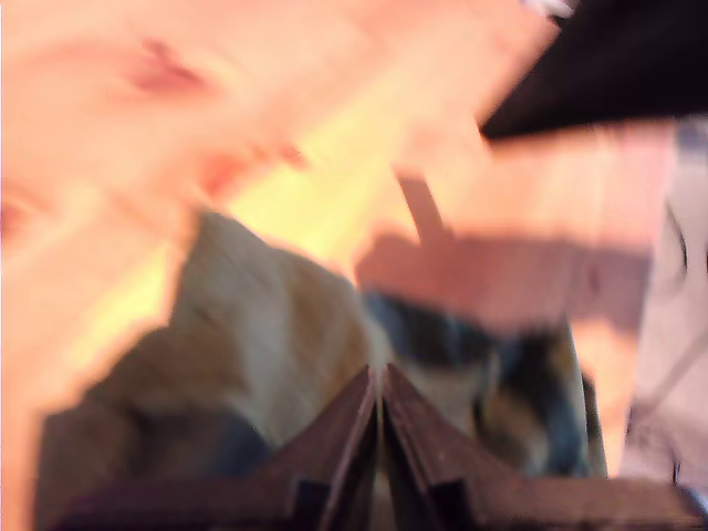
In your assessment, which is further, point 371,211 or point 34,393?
point 371,211

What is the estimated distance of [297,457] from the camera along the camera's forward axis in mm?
85

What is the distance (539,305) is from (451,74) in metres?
0.21

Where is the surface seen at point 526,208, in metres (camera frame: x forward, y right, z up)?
(0.320, 0.102, 0.043)

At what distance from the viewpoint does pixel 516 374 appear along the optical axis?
0.25 m

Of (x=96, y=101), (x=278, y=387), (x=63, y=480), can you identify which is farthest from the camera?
(x=96, y=101)

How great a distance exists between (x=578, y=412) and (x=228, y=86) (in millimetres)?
263

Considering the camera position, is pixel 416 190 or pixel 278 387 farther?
pixel 416 190

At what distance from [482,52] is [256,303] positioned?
0.31m

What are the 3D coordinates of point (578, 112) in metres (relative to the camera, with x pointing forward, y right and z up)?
(0.158, 0.066, 0.051)

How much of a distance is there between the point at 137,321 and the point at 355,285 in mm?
97

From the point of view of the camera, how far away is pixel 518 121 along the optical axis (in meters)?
0.16

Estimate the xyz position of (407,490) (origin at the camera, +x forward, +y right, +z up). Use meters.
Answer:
(0.091, 0.007, -0.039)

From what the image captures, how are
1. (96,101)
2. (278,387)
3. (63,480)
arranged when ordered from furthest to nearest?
(96,101)
(278,387)
(63,480)

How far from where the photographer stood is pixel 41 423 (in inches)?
6.84

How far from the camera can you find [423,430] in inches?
3.69

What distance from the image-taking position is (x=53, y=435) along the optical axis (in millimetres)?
173

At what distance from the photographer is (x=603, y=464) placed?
9.40 inches

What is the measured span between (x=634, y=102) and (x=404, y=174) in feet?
0.52

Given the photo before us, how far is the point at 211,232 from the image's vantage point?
23.5 cm

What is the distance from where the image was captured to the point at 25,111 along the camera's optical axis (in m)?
0.25

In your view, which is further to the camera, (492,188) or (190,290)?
(492,188)

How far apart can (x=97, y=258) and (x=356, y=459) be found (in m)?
0.17
